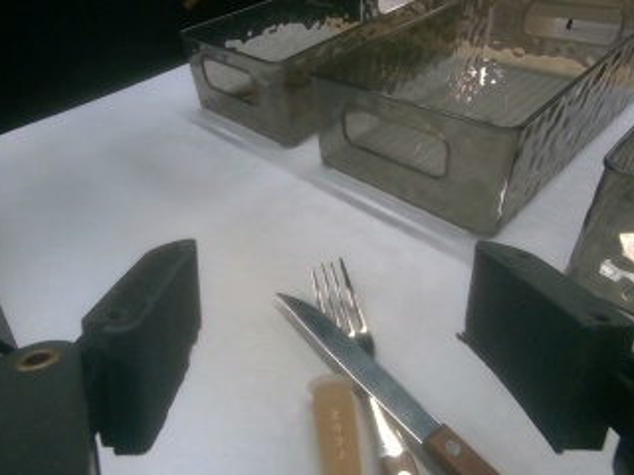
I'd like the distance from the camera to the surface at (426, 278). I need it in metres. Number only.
0.255
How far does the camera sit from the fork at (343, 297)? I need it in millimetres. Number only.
249
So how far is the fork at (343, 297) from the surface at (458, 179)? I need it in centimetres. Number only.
9.8
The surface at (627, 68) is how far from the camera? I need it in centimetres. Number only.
31.6
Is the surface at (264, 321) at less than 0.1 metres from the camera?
No
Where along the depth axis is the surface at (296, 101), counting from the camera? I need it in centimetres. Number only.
35.4
